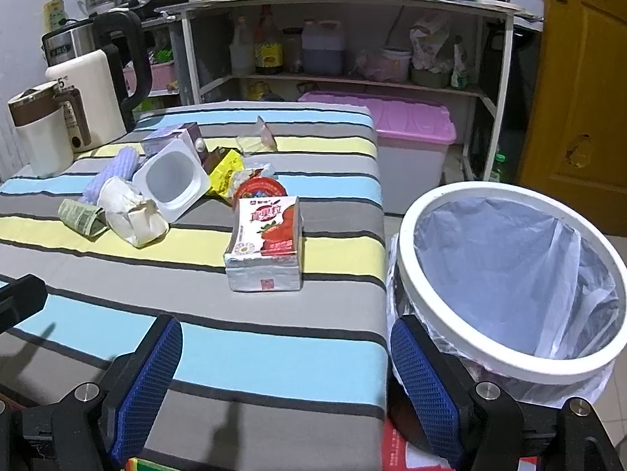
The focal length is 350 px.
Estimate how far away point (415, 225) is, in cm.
29.0
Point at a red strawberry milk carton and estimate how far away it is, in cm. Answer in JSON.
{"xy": [262, 258], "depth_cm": 23.2}
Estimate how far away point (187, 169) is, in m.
0.33
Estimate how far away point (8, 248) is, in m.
0.31
